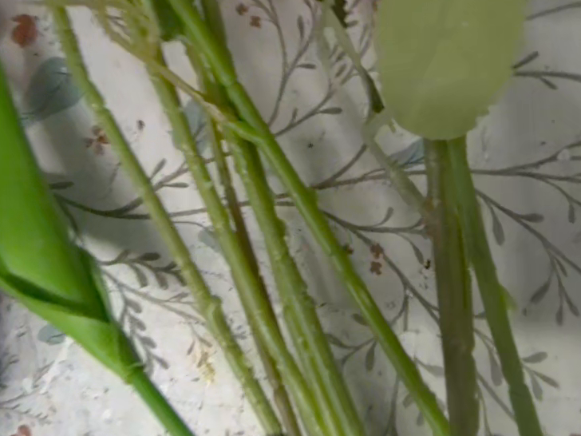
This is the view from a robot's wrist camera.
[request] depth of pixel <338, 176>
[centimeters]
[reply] 17.4 cm
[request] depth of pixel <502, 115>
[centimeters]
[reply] 15.6 cm
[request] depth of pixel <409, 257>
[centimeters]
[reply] 16.6 cm
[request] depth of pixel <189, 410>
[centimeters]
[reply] 19.1 cm
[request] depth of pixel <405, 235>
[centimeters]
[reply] 16.7 cm
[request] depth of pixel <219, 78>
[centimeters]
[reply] 14.4 cm
